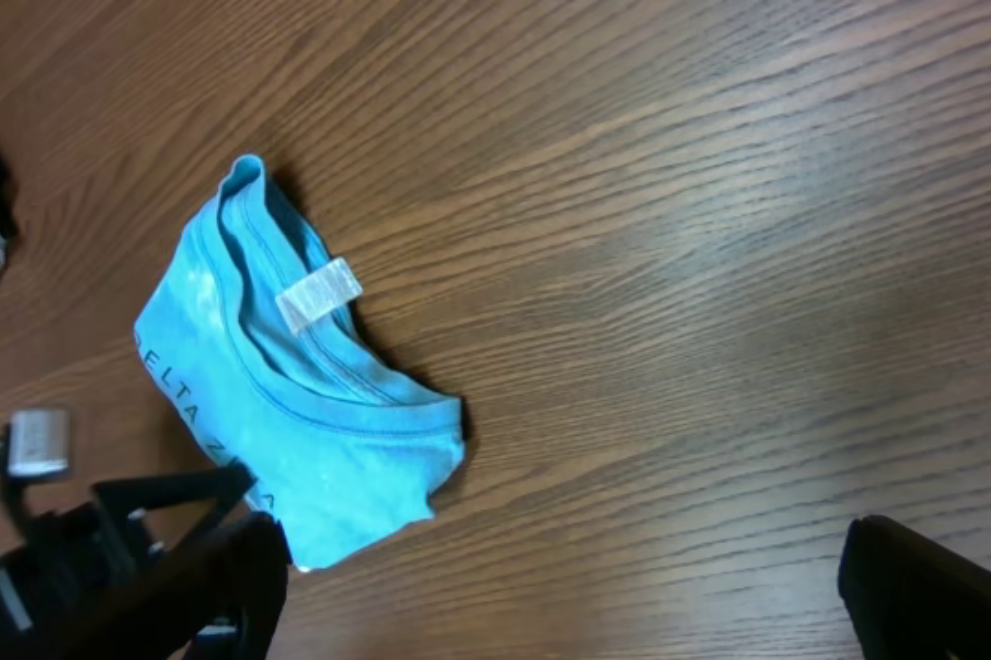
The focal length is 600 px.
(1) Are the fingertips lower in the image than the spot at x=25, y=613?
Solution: no
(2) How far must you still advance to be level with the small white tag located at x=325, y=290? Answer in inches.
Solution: about 10 inches
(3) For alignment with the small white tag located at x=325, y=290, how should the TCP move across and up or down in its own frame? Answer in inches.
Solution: left: 6 inches and down: 2 inches
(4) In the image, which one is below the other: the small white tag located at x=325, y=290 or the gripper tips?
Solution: the gripper tips
